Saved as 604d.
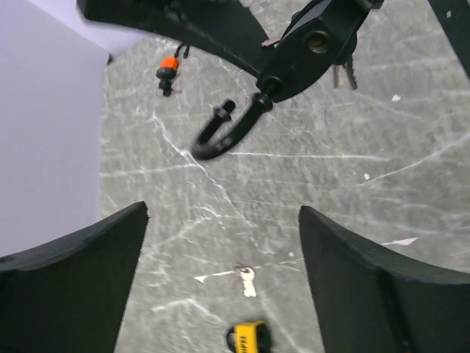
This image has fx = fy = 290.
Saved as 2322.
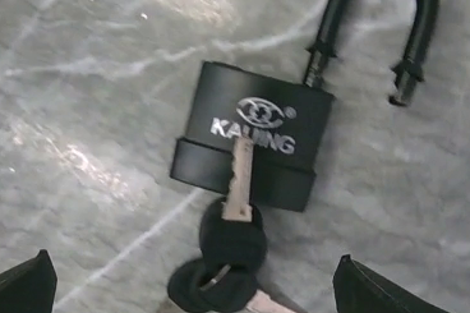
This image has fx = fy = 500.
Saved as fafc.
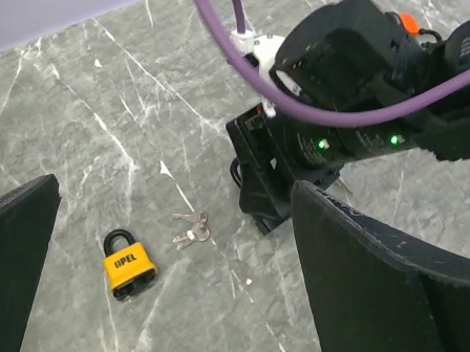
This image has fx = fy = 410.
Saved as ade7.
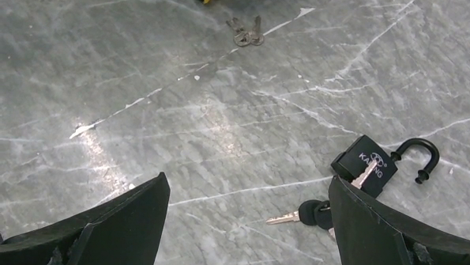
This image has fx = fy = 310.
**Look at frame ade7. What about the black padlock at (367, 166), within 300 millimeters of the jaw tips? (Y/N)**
Y

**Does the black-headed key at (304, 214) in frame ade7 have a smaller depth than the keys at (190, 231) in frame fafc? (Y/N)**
Y

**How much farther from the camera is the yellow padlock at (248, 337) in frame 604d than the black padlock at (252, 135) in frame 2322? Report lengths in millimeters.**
181 millimeters

